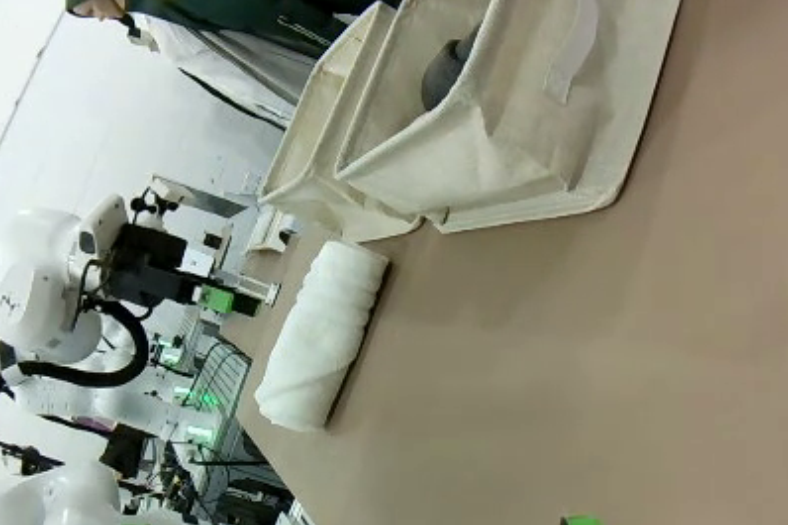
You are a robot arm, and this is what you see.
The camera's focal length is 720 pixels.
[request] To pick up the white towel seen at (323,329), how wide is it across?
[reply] 0.082 m
